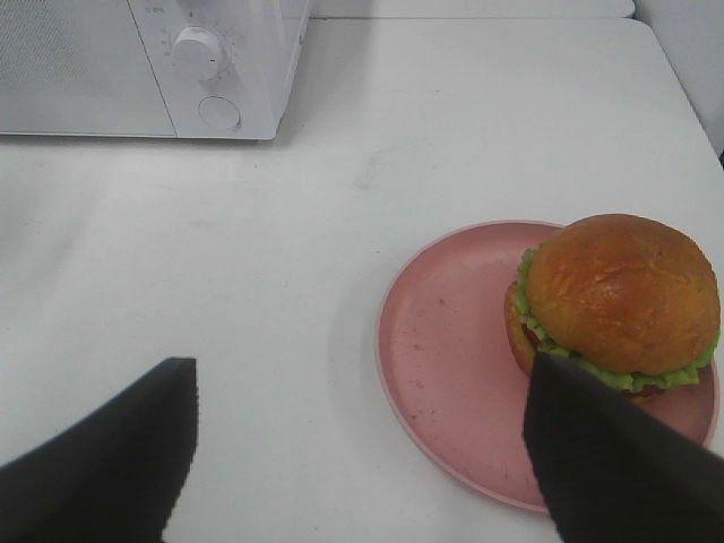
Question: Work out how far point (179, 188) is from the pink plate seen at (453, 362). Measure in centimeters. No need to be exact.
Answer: 29 cm.

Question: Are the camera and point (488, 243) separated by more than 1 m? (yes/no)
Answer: No.

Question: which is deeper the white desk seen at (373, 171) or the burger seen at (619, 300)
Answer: The white desk.

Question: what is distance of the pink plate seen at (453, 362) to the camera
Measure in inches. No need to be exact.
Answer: 15 in.

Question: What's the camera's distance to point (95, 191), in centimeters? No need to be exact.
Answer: 51 cm.

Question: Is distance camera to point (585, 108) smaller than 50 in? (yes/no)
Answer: Yes.

